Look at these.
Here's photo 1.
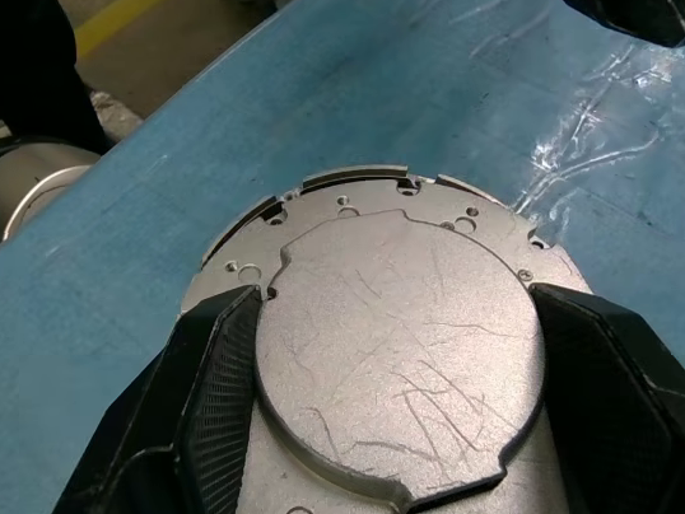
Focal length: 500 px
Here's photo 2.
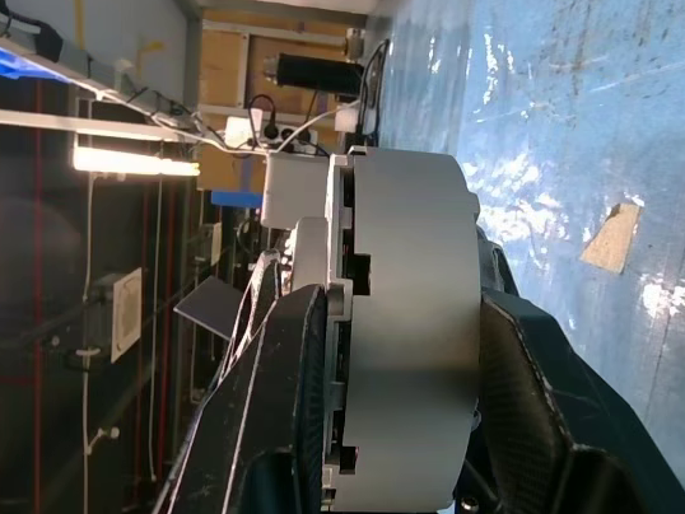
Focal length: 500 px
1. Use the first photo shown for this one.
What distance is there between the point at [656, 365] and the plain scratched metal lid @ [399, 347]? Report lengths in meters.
0.039 meters
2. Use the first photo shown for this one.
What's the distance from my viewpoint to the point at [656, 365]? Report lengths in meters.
0.067 meters
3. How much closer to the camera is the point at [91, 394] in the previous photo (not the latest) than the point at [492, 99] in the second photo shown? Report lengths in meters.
0.177 meters
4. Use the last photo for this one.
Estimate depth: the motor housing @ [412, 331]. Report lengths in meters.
0.088 meters
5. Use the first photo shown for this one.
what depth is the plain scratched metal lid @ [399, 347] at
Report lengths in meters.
0.090 meters
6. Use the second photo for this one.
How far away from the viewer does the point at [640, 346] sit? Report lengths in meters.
0.157 meters
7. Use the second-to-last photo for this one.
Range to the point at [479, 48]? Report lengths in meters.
0.198 meters
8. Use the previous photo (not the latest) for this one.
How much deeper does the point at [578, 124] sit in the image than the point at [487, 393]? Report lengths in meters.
0.098 meters
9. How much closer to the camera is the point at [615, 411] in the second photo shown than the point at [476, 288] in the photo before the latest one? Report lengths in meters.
0.033 meters
